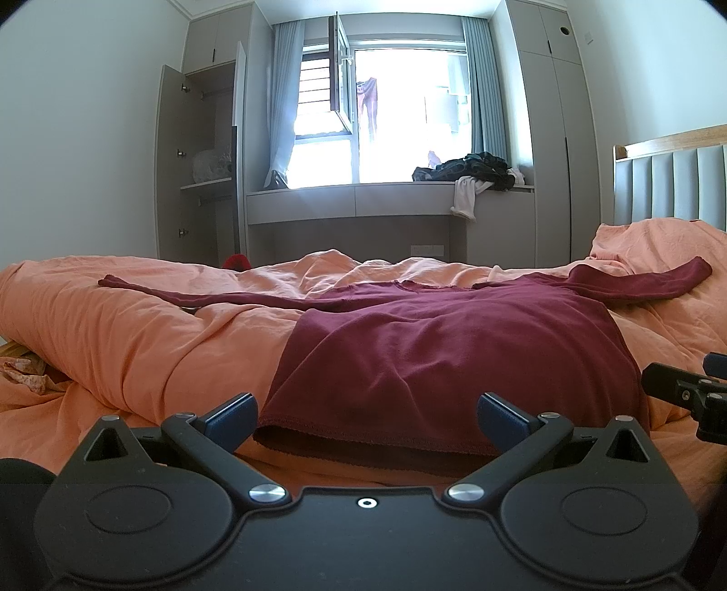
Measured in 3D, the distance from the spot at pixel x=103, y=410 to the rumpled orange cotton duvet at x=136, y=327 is 0.148 m.
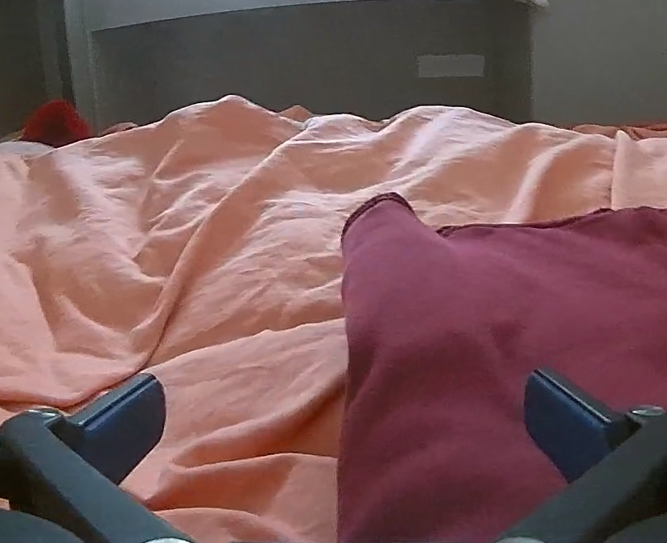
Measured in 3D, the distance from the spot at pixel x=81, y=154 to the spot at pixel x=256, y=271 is 0.441 m.
